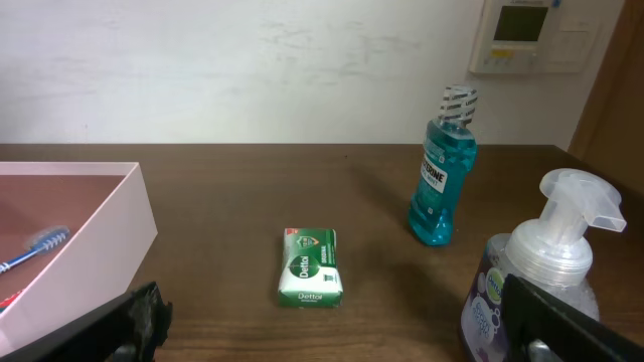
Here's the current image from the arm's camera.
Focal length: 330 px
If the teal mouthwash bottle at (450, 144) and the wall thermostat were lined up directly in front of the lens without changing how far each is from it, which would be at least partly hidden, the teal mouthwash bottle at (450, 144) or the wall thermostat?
The wall thermostat
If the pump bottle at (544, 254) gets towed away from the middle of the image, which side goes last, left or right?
Left
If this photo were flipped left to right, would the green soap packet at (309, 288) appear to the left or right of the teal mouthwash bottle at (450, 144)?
Right
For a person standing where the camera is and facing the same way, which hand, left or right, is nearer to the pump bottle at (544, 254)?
Right
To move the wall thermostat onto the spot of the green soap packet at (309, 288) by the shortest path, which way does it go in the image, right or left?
Left
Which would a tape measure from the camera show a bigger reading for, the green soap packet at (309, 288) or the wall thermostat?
The wall thermostat
